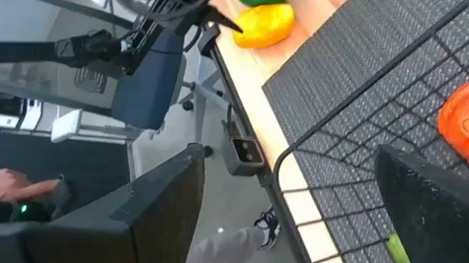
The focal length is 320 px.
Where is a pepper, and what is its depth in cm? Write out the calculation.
Position in the image: (265, 21)
Opposite edges: (262, 6), (265, 46)
Apparent size = √((265 - 262)² + (46 - 6)²) = 40 px
Real size ≈ 5.6 cm
Distance = focal length × real size / apparent size = 320 × 5.6 / 40 = 44.8 cm
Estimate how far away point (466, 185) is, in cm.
7.4
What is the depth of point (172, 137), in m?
2.109
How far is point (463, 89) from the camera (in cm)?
23.7
